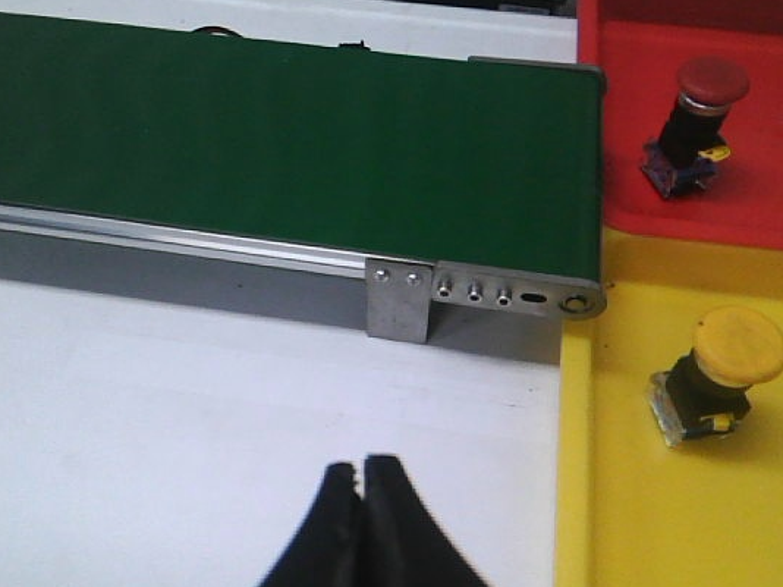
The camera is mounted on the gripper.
quick one: does the bare long green belt located at x=440, y=181 move right or left to get to the yellow button located at x=739, y=349?
right
Would moving the yellow tray located at x=694, y=545 left or right bring it to the horizontal centre of the image?
left
Going from the red tray located at x=766, y=200 to the yellow button located at x=739, y=349, what are the camera-frame left/right, up/down and forward/back distances? (Unit: cm) Count right and down and forward as positive.
(-9.3, +8.6, -14.5)
which way must the red button located at x=710, y=79 travel sideways to end up centred in the photo?
left
